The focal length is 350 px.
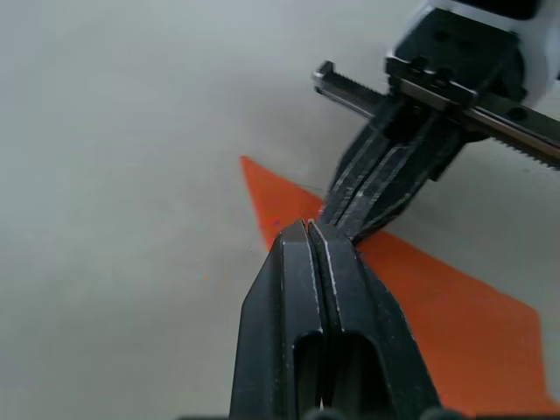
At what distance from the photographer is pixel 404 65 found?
126 millimetres

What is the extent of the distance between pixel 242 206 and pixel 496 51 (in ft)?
0.396

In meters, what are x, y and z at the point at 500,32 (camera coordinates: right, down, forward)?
(0.079, -0.064, 0.123)

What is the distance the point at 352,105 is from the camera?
0.526 ft

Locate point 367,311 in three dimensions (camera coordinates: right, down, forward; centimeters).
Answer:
(1.6, 1.8, 6.2)

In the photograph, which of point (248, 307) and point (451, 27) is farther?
point (451, 27)

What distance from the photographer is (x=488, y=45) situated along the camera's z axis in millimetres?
121

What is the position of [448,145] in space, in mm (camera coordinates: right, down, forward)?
(64, -24, 130)

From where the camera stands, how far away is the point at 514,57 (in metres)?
0.126

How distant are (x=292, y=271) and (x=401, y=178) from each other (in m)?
0.079

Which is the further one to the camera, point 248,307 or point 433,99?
point 433,99

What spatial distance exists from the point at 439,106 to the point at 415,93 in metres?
0.010

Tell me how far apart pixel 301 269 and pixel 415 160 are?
8.3 centimetres

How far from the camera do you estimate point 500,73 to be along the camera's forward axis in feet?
0.399

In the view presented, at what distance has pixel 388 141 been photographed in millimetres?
136

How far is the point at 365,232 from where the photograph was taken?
0.128m

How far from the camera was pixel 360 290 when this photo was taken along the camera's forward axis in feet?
0.212

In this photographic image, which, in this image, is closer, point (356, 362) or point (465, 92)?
point (356, 362)

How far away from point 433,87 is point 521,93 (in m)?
0.049

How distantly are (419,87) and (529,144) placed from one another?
1.70 inches

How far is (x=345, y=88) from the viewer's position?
16.1 centimetres
